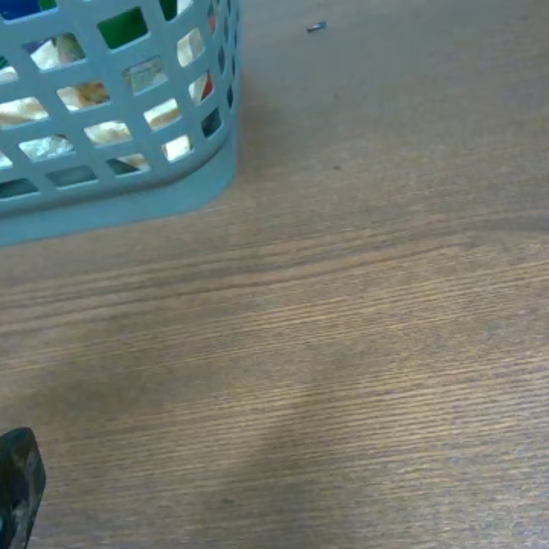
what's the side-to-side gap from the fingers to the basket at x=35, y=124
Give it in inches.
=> 5.4 in to the left.
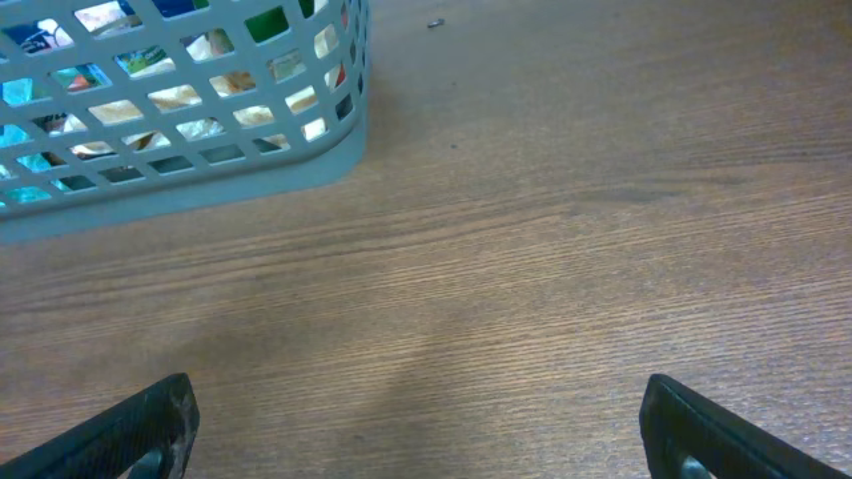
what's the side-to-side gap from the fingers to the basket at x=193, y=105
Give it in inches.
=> 5.4 in to the left.
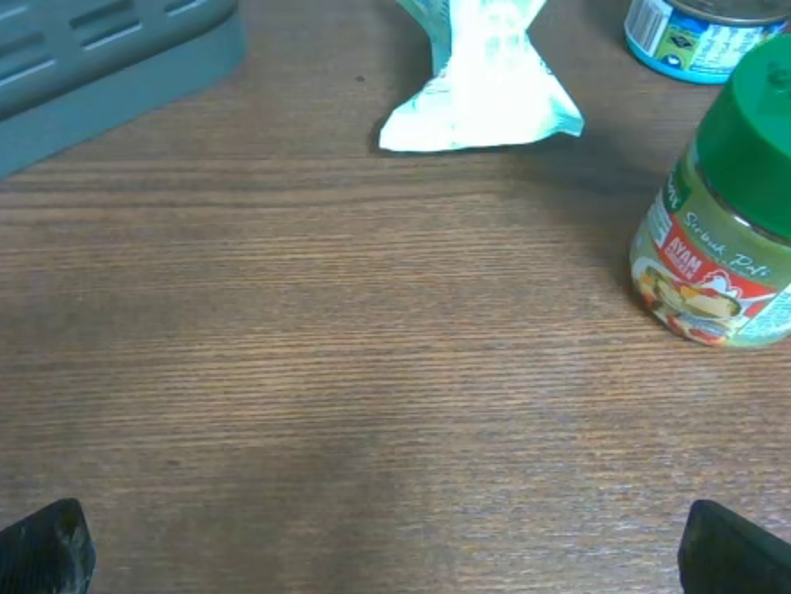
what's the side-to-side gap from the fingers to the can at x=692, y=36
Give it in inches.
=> 5.6 in to the right.
